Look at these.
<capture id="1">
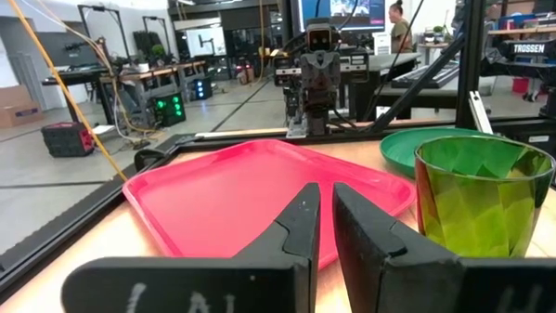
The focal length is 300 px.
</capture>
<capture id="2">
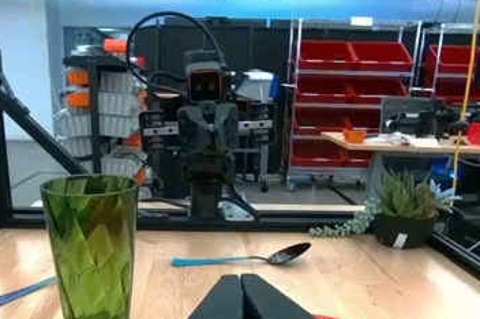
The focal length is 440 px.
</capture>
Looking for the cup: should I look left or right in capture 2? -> Left
